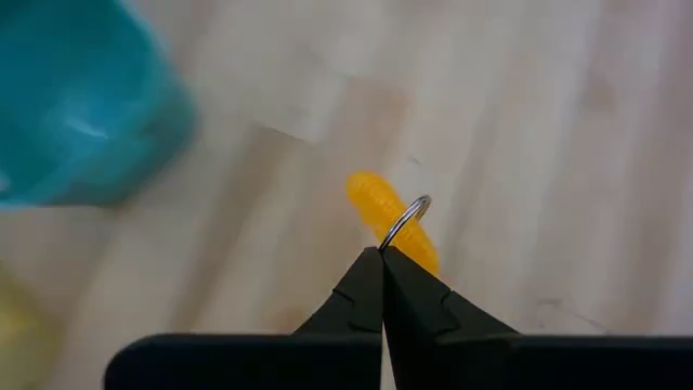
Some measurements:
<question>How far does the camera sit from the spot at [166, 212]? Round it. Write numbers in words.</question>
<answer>Twenty centimetres.</answer>
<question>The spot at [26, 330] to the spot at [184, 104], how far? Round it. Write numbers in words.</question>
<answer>Fifteen centimetres.</answer>
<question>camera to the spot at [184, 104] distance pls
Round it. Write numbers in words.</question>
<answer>Twenty centimetres.</answer>
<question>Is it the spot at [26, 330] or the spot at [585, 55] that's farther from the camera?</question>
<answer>The spot at [585, 55].</answer>
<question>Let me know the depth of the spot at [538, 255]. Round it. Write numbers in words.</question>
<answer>Twenty centimetres.</answer>
